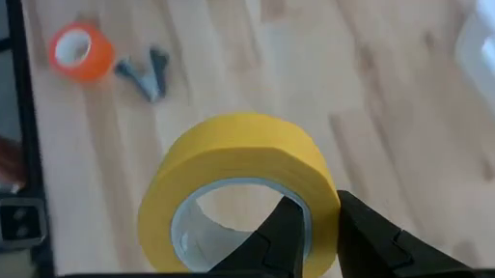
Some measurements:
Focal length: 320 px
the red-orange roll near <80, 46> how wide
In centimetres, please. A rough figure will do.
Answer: approximately 7 centimetres
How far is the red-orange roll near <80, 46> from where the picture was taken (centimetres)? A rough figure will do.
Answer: approximately 36 centimetres
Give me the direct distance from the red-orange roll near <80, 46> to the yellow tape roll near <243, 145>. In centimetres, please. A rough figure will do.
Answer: approximately 38 centimetres
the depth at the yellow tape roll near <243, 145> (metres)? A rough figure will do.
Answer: approximately 0.09 metres
